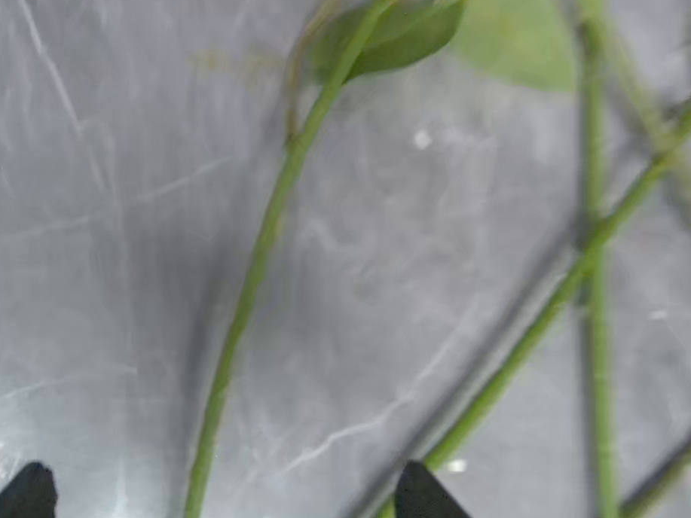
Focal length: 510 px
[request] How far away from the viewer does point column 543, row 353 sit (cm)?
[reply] 20.4cm
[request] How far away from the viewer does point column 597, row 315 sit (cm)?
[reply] 20.8cm
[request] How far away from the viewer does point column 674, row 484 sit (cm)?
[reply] 22.1cm
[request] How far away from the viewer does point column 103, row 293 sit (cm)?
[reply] 14.7cm
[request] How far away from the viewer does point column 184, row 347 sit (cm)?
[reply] 15.6cm
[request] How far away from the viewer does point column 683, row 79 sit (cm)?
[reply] 23.2cm
